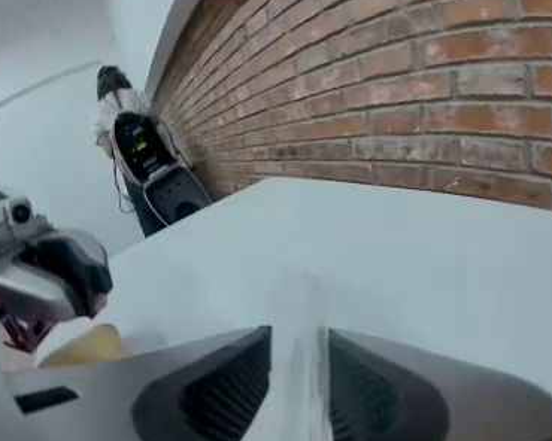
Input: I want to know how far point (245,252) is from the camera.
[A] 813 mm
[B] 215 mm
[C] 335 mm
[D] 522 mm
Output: [C] 335 mm
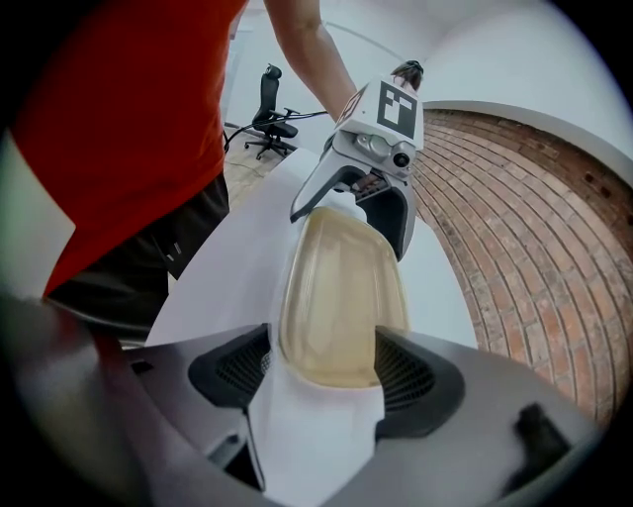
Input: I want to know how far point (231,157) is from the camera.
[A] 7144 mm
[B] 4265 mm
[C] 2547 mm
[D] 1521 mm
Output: [D] 1521 mm
